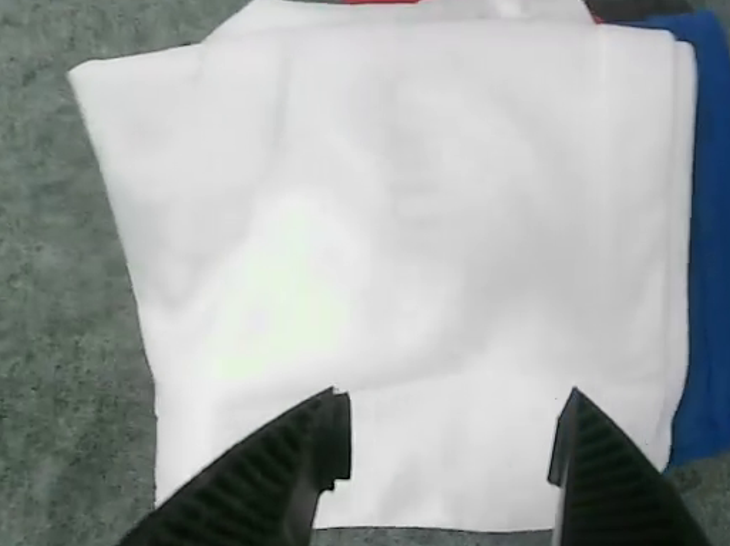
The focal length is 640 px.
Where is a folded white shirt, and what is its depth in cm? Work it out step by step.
Location: (409, 204)
Endpoints: (127, 260), (688, 260)
Size in pixels = 688 - 127 = 561 px
Physical size ~ 16.9 cm
Depth = focal length * physical size / size in pixels = 640 * 16.9 / 561 = 19.3 cm
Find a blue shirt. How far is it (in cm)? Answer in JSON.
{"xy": [725, 273], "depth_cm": 19.0}
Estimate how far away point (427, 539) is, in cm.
26.7
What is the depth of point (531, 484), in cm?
19.8
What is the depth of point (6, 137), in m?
0.24
